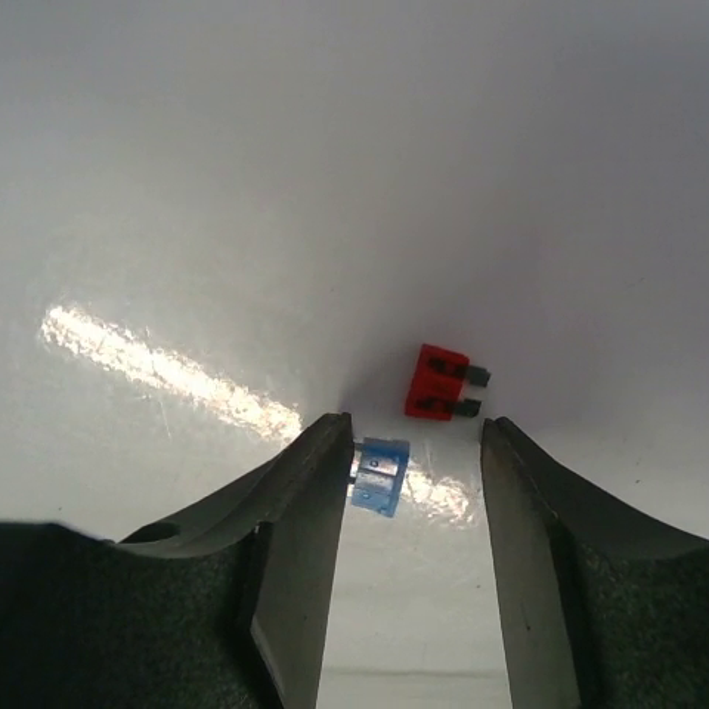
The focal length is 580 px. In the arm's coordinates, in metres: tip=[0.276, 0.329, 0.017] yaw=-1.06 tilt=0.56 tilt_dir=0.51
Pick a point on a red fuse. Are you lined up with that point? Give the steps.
Red fuse: pixel (443, 370)
Spot straight below the gripper: (405, 421)
Gap right in the picture ≈ 0.011 m
Gap up in the picture ≈ 0.015 m
Picture right, in the arm's axes = (cos(yaw), sin(yaw)) = (cos(-1.06), sin(-1.06)) = (0.489, -0.872)
Picture up, in the arm's axes = (-sin(yaw), cos(yaw)) = (0.872, 0.489)
Move = gap right × picture right + gap up × picture up = 0.011 × (0.489, -0.872) + 0.015 × (0.872, 0.489) = (0.018, -0.002) m
Goal = tip + move = (0.276, 0.329) + (0.018, -0.002) = (0.294, 0.327) m
Distance to move = √(0.018² + (-0.002)²) = 0.018 m
Lined up (within 0.02 m)? 0.018 < 0.02, so yes
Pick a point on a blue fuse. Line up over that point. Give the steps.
Blue fuse: pixel (384, 458)
Spot straight below the gripper: (405, 421)
Gap right in the picture ≈ -0.005 m
Gap up in the picture ≈ -0.011 m
Picture right, in the arm's axes = (cos(yaw), sin(yaw)) = (cos(-1.06), sin(-1.06)) = (0.489, -0.872)
Picture up, in the arm's axes = (-sin(yaw), cos(yaw)) = (0.872, 0.489)
Move = gap right × picture right + gap up × picture up = -0.005 × (0.489, -0.872) + (-0.011) × (0.872, 0.489) = (-0.012, -0.001) m
Goal = tip + move = (0.276, 0.329) + (-0.012, -0.001) = (0.264, 0.328) m
Distance to move = √((-0.012)² + (-0.001)²) = 0.012 m
Already lined up (within 0.02 m)? 0.012 < 0.02, so yes
